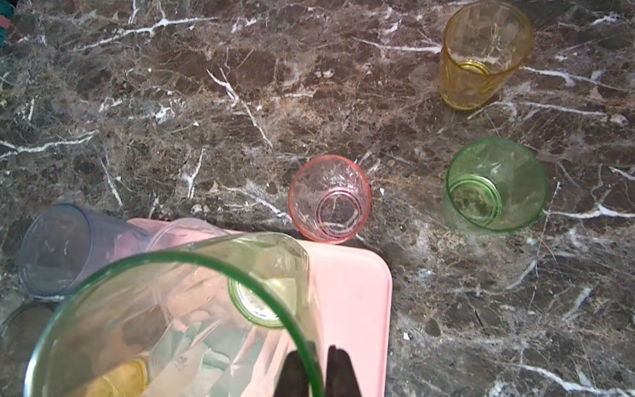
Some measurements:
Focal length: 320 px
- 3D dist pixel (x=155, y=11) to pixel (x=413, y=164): 19.6 inches.
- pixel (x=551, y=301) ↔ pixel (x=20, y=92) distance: 33.8 inches.
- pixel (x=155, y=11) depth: 21.1 inches.
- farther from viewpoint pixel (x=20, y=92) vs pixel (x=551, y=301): Pixel (x=20, y=92).
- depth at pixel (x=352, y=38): 17.8 inches.
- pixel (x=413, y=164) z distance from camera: 15.7 inches.
